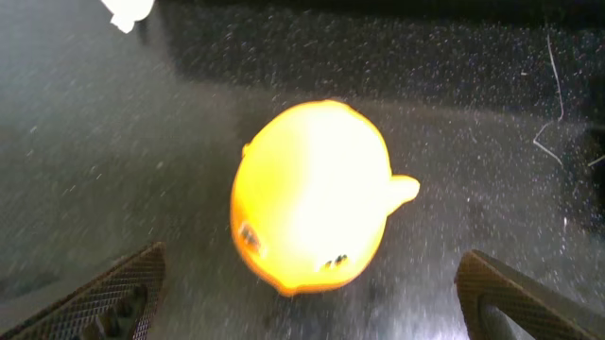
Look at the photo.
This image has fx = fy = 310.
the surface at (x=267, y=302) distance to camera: 8.3in.
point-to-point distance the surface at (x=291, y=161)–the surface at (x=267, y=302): 5.7in.
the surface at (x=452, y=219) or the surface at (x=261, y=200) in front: The surface at (x=261, y=200).
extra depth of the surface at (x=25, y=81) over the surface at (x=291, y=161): 7.9in.
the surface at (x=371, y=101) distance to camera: 10.0in.
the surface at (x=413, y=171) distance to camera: 9.1in.
